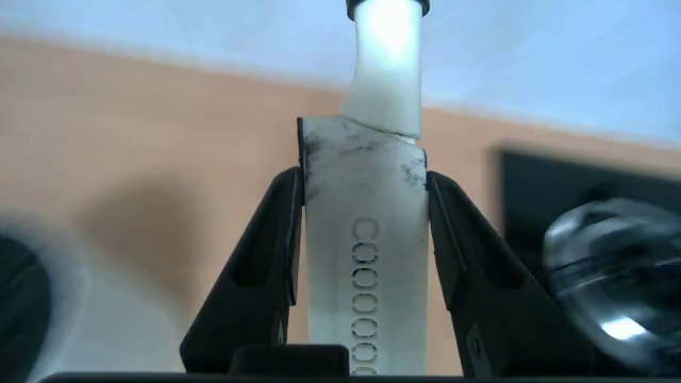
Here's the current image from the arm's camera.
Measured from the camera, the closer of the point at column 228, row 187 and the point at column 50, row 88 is the point at column 228, row 187.
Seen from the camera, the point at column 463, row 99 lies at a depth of 56.7 cm.
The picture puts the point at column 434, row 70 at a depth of 52.0 cm.
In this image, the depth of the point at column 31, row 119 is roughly 54.7 cm.
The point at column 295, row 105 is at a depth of 55.9 cm.
